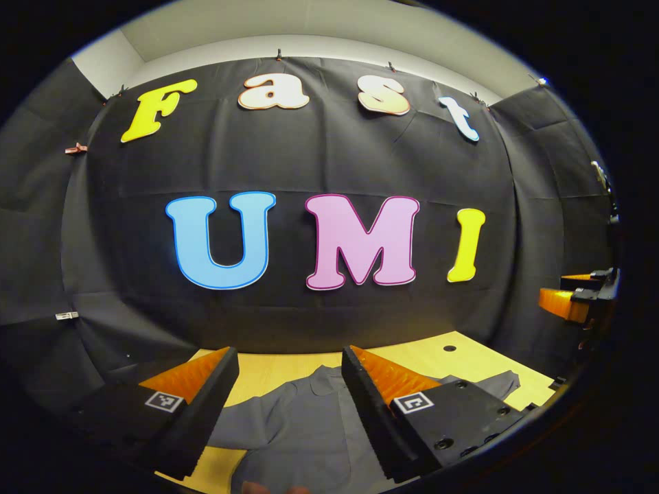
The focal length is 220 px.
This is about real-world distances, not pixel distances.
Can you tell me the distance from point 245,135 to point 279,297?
578 millimetres

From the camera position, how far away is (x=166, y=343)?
0.591 meters

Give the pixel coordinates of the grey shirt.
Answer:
[299, 419]

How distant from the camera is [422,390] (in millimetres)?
73

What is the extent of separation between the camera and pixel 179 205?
52.5cm

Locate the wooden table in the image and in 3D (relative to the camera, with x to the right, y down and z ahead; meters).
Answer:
(266, 367), at (-0.198, 0.465, 0.618)

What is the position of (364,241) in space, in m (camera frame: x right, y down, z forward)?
(0.103, -0.020, 0.642)

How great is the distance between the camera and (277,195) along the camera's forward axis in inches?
23.41

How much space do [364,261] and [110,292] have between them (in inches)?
35.54

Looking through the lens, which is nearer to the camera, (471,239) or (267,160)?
(267,160)

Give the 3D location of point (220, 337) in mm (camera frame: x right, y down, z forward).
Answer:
(-371, 367, 642)

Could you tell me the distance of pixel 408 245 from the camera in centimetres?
66.9

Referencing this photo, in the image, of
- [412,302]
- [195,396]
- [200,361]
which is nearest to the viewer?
[195,396]

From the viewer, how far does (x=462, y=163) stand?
679mm

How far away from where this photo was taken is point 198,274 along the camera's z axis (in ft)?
1.862

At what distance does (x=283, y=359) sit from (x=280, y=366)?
0.047m

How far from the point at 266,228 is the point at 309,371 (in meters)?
0.540

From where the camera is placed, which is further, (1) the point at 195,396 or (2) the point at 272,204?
(2) the point at 272,204

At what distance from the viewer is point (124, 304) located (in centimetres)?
50.8
